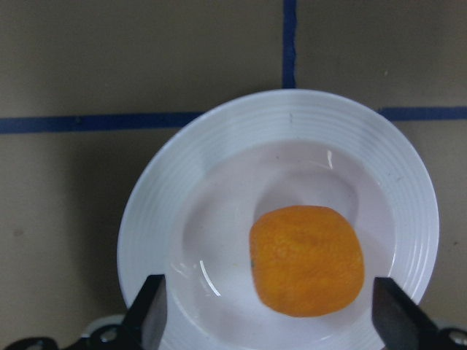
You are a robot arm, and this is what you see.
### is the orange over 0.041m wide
Yes

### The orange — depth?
0.194m

